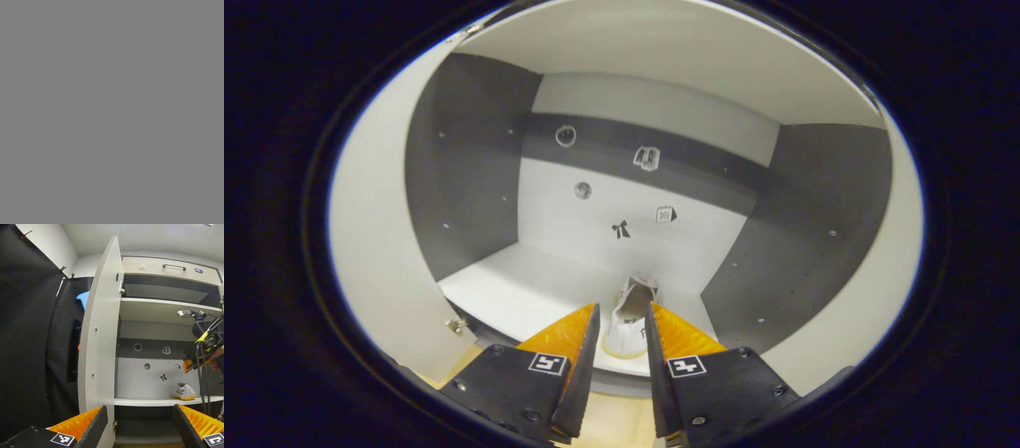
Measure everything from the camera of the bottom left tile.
If I'm looking through this camera, how far away is the white shelf at [149, 401] in mm? Tell me briefly.
=> The depth is 417 millimeters.
how far behind the shoe cabinet at [166, 271], depth-wise, is the spot at pixel [195, 340] in mm? Tell me briefly.
=> Just about 164 millimeters.
Depth of the spot at pixel [69, 358] from the viewer in mm? Tell me briefly.
=> It's 241 millimeters away.
